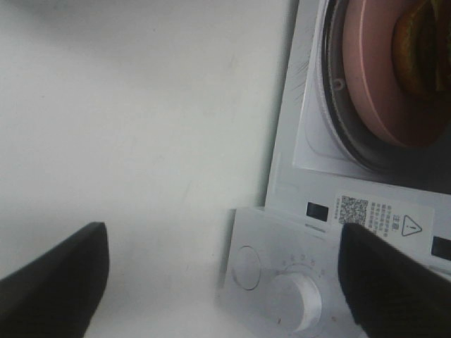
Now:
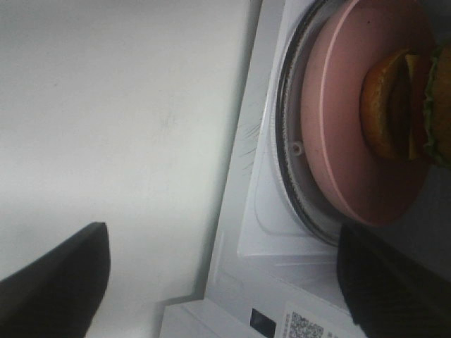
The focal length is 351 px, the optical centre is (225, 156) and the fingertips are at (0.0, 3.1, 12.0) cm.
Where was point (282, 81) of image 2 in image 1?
[326, 24]
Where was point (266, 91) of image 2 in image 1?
[312, 34]
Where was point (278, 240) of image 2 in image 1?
[326, 160]
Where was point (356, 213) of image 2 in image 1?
[394, 135]
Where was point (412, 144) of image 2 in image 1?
[438, 75]
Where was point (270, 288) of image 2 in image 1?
[322, 184]
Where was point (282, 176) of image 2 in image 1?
[328, 106]
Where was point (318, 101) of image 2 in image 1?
[358, 37]
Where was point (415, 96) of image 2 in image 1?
[440, 32]
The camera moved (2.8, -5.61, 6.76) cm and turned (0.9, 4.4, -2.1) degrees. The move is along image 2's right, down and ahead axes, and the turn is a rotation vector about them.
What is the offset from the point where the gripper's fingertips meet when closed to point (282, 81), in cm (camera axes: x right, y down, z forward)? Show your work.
In image 1: (326, 24)
Lens distortion: small
With the camera's turn undone = (326, 24) rotated by (-0.9, -4.4, 2.1) degrees = (301, 36)
Disparity in y = 36 - 81 = -45 px
Pixels from centre = 36 - 156 = -120 px
Depth = (focal length * move down - pixels from centre * move ahead) / disparity = (351 * (-5.61) - (-120) * 6.76) / (-45) = (-1969.11 - (-811.2)) / (-45) = -1157.91 / (-45) = 25.7 cm
Right of the camera = (x - centre x) * depth / focal length = (282 - 225) * 25.7 / 351 = 4.2 cm
Down from the camera = (y - centre y) * depth / focal length = (81 - 156) * 25.7 / 351 = -5.5 cm
Offset = (right, down, depth) - fingertips = (4.2, -5.5, 25.7) - (0.0, 3.1, 12.0) = (4.2, -8.6, 13.7) cm
Between the fingers? no
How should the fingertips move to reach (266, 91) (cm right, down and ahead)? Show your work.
In image 1: (312, 34)
Lens distortion: small
With the camera's turn undone = (312, 34) rotated by (-0.9, -4.4, 2.1) degrees = (288, 45)
Disparity in y = 45 - 91 = -46 px
Pixels from centre = 45 - 156 = -111 px
Depth = (focal length * move down - pixels from centre * move ahead) / disparity = (351 * (-5.61) - (-111) * 6.76) / (-46) = (-1969.11 - (-750.36)) / (-46) = -1218.75 / (-46) = 26.5 cm
Right of the camera = (x - centre x) * depth / focal length = (266 - 225) * 26.5 / 351 = 3.1 cm
Down from the camera = (y - centre y) * depth / focal length = (91 - 156) * 26.5 / 351 = -4.9 cm
Offset = (right, down, depth) - fingertips = (3.1, -4.9, 26.5) - (0.0, 3.1, 12.0) = (3.1, -8.0, 14.5) cm
Between the fingers? no
